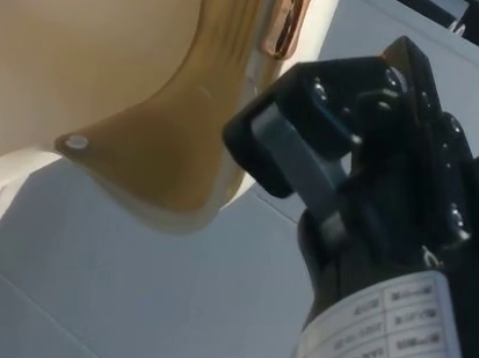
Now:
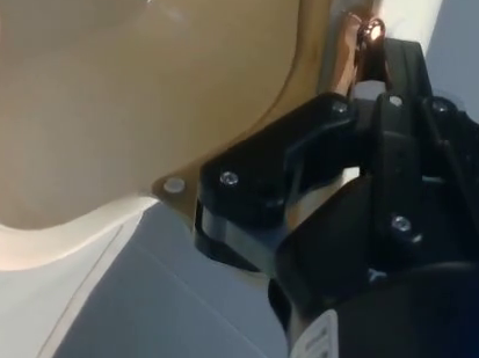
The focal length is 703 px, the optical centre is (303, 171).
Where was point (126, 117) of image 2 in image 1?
[24, 80]
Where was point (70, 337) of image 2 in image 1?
out of view
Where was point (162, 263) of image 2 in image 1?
[9, 276]
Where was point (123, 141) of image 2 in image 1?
[21, 101]
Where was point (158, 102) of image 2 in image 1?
[56, 69]
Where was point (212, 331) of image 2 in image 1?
[61, 348]
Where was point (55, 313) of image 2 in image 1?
out of view
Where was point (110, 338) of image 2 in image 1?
out of view
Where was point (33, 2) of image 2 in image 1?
out of view
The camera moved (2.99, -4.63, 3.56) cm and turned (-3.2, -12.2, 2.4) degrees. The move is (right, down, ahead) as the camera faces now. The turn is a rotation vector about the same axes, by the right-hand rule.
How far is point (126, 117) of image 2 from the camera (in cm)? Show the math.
Match in image 1: (24, 80)
Lens distortion: small
With the camera's turn undone = (24, 80) rotated by (3.2, 12.2, -2.4) degrees = (180, 54)
Shift in y = 54 − 117 = -63 px
Pixels from centre = 54 − 171 = -117 px
Depth = (focal length × move down − pixels from centre × move ahead) / shift = (703 × (-4.63) − (-117) × 3.56) / (-63) = (-3254.89 − (-416.52)) / (-63) = -2838.37 / (-63) = 45.1 cm
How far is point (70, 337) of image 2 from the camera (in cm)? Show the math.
Match in image 1: out of view, so can't triangulate
Depth by eye ≈ 158.7 cm
